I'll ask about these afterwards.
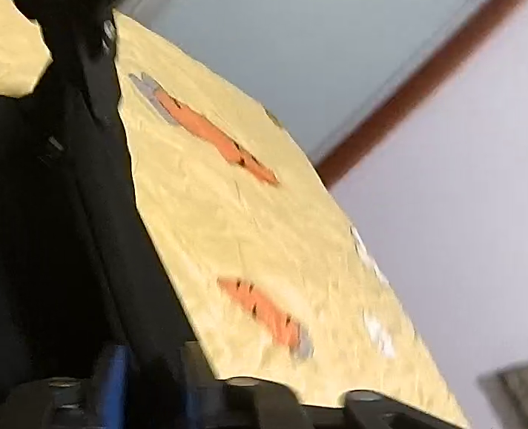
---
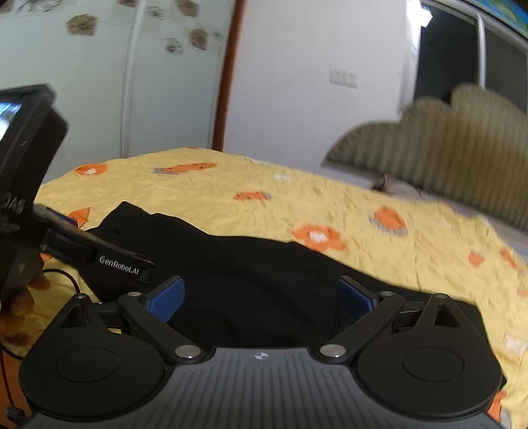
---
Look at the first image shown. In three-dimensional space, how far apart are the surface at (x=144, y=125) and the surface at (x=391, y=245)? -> 4.4 ft.
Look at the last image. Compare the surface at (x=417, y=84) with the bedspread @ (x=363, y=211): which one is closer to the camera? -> The bedspread @ (x=363, y=211).
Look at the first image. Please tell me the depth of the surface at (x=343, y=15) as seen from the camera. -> 4.3 ft.
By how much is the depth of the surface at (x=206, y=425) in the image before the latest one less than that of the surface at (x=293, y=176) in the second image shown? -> 2.4 ft.
